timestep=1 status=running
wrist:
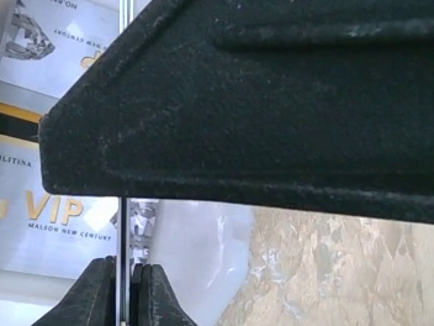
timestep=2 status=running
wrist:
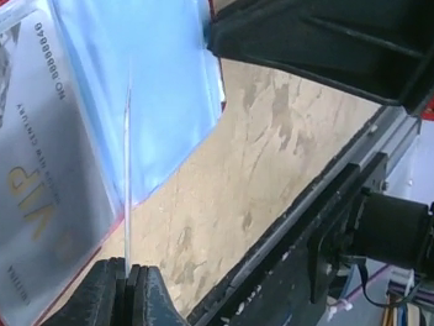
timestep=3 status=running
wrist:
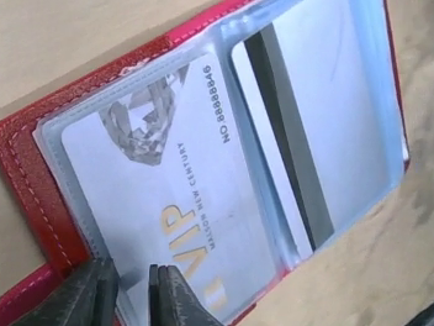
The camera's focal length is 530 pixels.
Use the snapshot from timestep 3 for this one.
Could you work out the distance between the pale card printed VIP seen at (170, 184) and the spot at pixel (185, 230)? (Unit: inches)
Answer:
~0.6 inches
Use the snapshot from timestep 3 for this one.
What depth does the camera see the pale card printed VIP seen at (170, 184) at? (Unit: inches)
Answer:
Close to 6.2 inches.
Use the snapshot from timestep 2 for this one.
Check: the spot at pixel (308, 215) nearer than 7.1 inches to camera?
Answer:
Nope.
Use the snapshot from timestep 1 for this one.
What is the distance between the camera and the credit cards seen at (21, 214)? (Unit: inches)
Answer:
Roughly 8.8 inches.
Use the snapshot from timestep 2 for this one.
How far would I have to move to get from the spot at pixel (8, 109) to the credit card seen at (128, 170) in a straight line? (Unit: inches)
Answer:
I'd say 2.5 inches.
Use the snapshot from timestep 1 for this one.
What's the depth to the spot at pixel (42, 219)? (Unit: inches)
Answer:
Close to 8.9 inches.
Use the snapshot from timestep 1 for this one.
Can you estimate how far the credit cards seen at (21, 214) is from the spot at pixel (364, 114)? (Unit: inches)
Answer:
My estimate is 7.2 inches.
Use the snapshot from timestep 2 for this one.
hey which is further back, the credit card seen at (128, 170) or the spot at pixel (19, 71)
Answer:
The credit card seen at (128, 170) is the farther one.
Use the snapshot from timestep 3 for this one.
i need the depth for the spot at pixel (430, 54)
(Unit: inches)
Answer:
Maybe 10.0 inches.
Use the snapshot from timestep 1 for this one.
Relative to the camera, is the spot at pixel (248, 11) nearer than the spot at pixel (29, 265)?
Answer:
Yep.
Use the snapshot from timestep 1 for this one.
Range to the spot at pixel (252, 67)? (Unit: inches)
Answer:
About 3.1 inches.
